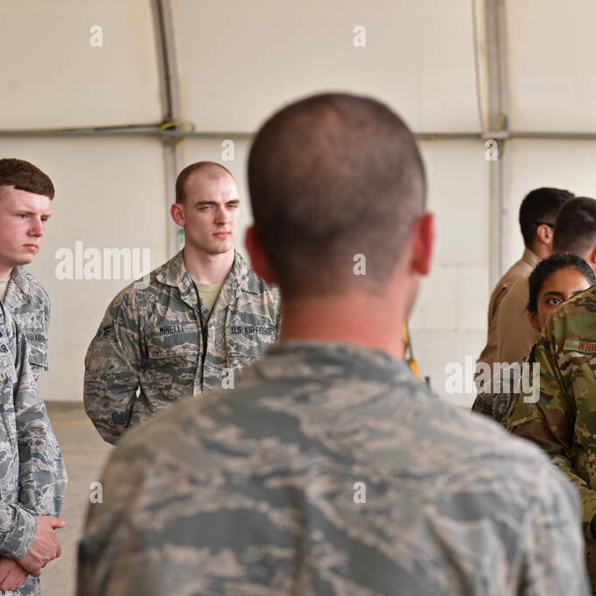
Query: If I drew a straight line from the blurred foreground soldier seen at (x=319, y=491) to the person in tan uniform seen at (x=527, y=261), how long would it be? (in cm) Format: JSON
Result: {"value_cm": 242}
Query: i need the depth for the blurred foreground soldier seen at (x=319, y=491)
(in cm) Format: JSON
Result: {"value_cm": 176}
